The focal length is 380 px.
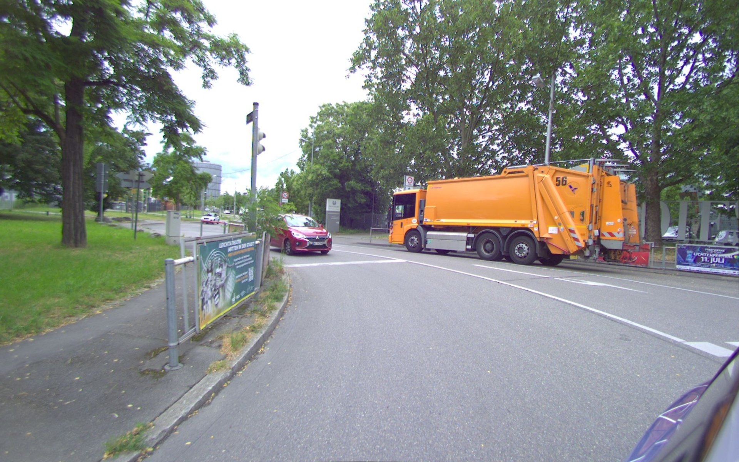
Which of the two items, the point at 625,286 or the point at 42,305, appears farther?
the point at 625,286

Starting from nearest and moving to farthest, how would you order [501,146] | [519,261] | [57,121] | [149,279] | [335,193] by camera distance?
[149,279], [57,121], [519,261], [501,146], [335,193]

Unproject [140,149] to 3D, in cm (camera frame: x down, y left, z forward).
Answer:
(-822, 2479, 4224)

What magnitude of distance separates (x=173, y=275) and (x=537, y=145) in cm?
3069

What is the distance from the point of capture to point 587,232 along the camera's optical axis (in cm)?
1182

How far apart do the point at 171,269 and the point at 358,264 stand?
7945 millimetres

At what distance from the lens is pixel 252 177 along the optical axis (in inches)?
309

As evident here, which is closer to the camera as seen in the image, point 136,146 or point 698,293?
point 698,293

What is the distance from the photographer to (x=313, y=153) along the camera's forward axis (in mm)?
37158

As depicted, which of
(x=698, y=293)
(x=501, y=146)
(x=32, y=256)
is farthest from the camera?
(x=501, y=146)

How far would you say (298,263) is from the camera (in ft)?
36.6

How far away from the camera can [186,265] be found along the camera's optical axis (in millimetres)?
3848

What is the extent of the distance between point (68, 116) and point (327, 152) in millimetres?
26610

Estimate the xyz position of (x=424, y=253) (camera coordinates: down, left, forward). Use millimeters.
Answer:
(1083, -2494, 15822)

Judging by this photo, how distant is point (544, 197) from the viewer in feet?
42.7

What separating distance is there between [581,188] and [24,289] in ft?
44.4

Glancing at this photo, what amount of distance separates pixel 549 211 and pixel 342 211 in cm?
2873

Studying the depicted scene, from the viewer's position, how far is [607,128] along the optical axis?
19867 millimetres

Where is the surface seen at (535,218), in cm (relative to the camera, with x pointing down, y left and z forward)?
(-27, -588, 1309)

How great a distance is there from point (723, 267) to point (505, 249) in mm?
7370

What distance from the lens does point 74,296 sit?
5099 millimetres

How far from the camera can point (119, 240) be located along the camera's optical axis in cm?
1205

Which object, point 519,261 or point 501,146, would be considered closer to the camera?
point 519,261
